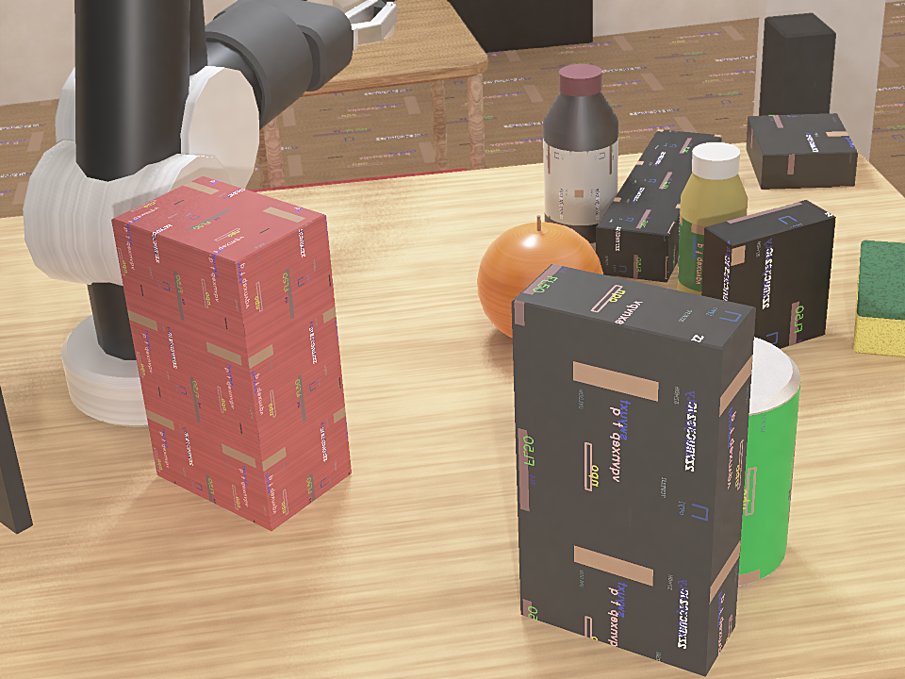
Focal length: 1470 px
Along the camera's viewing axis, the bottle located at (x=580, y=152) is 103 centimetres out.
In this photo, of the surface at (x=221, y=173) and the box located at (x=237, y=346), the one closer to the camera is the box located at (x=237, y=346).
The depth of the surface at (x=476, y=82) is 269 centimetres.
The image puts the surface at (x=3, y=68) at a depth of 385 centimetres.
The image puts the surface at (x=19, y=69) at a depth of 386 centimetres.
